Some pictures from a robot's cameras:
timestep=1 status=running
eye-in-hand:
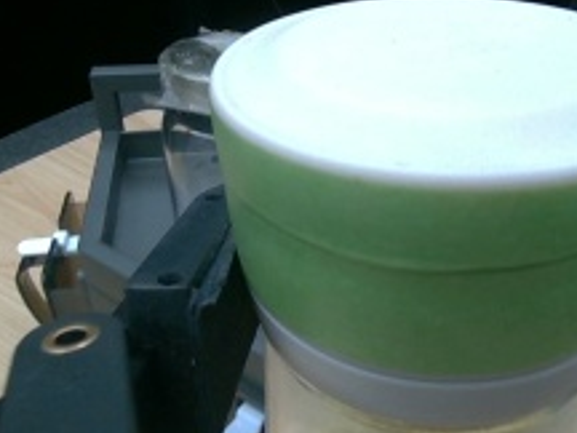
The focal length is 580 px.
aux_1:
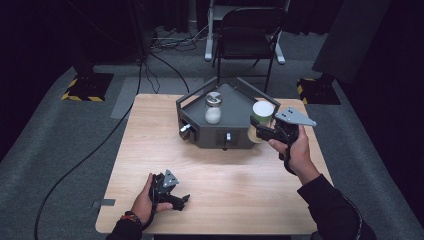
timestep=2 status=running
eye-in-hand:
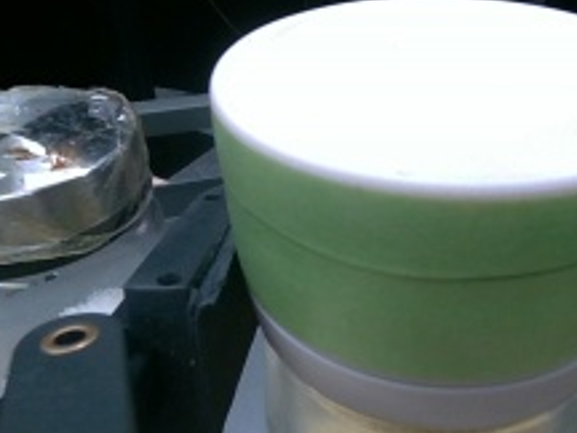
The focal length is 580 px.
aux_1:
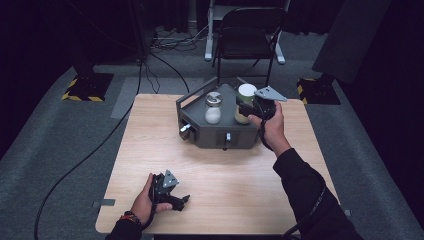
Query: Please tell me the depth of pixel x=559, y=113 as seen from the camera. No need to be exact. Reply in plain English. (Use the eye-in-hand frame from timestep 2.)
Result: Pixel x=559, y=113 appears at a camera distance of 0.06 m.
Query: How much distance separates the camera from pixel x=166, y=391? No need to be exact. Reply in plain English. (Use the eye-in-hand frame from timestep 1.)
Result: Looking through the camera, pixel x=166, y=391 is about 0.08 m away.
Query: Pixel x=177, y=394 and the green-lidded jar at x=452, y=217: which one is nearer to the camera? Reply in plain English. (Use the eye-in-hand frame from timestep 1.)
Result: Looking at pixel x=177, y=394 and the green-lidded jar at x=452, y=217, what sits nearer the lens is the green-lidded jar at x=452, y=217.
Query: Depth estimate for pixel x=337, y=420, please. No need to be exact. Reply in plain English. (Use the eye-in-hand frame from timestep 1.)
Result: The depth at pixel x=337, y=420 is 0.08 m.
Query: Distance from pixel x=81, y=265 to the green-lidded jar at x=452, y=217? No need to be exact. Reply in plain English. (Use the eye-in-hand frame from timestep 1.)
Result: The Euclidean distance from the green-lidded jar at x=452, y=217 to pixel x=81, y=265 measures 0.25 m.
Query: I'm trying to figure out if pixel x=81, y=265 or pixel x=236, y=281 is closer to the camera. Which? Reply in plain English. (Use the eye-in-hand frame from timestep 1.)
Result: Of pixel x=81, y=265 and pixel x=236, y=281, the one in front from the camera's view is pixel x=236, y=281.
